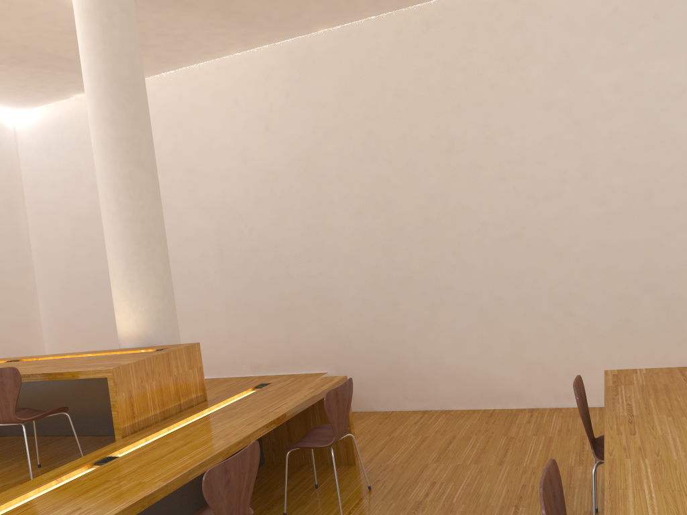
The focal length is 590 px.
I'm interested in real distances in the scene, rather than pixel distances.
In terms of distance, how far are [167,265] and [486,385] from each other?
8.97 feet

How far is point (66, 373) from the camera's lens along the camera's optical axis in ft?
11.0

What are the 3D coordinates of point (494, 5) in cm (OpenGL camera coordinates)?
(121, 201, -475)

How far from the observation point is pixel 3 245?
6.70m

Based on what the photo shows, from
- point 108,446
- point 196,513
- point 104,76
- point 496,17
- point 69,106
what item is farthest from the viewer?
point 69,106

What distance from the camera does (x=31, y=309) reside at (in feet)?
22.7

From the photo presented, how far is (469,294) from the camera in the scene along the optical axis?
4958mm

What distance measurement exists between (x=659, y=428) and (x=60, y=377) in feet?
9.91

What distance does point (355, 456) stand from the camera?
4032 millimetres

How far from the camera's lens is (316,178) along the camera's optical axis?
5.47 metres

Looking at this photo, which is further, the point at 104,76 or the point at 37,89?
the point at 37,89

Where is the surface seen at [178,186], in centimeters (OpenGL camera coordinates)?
(-169, 73, -610)

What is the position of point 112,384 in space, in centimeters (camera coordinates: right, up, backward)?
(-125, -69, -322)

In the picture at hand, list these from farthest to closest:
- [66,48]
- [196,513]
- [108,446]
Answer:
1. [66,48]
2. [196,513]
3. [108,446]

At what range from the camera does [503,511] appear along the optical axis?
306cm

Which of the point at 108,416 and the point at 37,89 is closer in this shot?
the point at 108,416

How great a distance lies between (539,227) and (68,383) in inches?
148

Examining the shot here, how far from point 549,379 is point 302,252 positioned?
242cm

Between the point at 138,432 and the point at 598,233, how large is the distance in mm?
3518

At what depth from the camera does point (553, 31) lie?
4589 mm

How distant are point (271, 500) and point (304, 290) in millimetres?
2284

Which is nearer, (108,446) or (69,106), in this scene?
(108,446)

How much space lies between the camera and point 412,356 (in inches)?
204
